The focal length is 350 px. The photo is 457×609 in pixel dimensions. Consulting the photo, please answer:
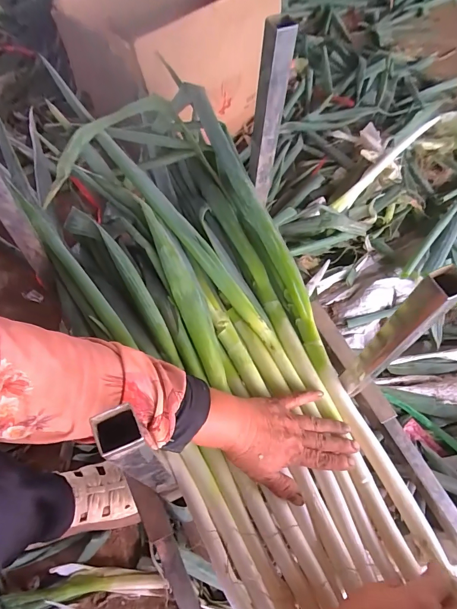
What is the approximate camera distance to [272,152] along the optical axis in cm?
51.7

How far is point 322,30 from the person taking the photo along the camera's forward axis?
4.355 feet

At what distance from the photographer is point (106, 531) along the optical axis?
0.513 metres

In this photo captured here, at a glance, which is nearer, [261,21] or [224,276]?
[224,276]

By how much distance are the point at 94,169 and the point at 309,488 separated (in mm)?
493

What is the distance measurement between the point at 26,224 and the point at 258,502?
40.0 cm

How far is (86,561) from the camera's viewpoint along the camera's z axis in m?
0.484

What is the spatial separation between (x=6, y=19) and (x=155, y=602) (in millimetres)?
1665

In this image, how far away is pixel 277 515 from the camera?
33.7 cm

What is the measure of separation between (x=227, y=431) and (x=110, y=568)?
37.5 cm

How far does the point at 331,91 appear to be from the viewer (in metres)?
1.099

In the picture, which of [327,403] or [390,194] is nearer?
[327,403]

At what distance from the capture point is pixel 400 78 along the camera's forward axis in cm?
114.6

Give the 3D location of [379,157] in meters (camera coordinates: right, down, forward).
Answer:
(0.338, -0.311, 0.860)

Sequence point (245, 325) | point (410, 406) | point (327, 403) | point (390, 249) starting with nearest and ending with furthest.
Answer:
point (327, 403) < point (245, 325) < point (410, 406) < point (390, 249)

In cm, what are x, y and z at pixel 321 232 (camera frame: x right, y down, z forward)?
(20.0, -14.2, 79.7)

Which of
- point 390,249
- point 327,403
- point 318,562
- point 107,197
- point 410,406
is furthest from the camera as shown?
point 390,249

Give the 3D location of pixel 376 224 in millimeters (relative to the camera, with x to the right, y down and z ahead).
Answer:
(332, -166, 834)

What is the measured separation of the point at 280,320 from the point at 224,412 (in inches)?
6.98

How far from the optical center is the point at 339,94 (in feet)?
3.568

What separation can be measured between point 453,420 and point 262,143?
54.6 cm

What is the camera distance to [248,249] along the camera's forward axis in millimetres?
514

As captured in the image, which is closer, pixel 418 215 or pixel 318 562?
pixel 318 562
